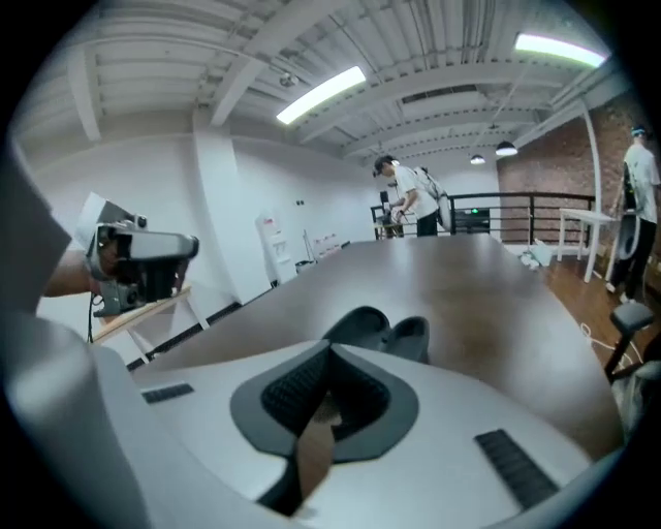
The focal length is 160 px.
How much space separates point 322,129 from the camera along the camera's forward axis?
2.55 m

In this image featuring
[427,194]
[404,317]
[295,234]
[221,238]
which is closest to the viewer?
[404,317]

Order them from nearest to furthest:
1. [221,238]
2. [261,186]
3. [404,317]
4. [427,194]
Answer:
[404,317]
[427,194]
[221,238]
[261,186]

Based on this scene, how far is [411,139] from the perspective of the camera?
393.0 centimetres

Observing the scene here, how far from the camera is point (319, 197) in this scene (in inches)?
142.51

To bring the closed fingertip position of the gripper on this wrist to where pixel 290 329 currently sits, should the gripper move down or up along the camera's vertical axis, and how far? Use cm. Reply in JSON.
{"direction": "down", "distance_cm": 9.7}

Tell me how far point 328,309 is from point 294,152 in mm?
3660

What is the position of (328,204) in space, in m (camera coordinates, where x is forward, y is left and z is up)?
(3.876, 0.017, 1.480)

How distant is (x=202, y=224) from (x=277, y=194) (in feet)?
4.71

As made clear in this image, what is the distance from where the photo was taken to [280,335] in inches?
12.10

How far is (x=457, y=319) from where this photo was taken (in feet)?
0.76

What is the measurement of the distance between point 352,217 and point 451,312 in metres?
4.76

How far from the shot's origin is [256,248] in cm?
224.6

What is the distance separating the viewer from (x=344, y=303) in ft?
1.28

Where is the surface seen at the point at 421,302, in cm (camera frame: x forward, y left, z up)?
(31.3, -20.7, -9.2)

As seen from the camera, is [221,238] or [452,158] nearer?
[221,238]

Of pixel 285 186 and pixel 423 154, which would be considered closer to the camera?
pixel 285 186

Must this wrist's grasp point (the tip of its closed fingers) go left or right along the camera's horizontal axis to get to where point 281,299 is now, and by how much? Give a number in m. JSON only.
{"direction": "left", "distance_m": 0.144}

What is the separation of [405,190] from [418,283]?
4.755ft

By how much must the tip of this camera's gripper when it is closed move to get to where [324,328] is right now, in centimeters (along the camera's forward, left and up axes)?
(20.4, 0.3, -8.7)

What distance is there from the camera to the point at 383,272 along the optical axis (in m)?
0.51

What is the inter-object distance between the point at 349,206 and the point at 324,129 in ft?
7.78

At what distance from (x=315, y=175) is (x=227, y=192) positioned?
2277mm

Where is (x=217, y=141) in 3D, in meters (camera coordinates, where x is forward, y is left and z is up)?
(1.546, 1.552, 1.666)

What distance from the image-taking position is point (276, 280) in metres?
2.71

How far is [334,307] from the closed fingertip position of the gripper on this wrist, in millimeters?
280

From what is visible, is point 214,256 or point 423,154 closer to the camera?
point 214,256
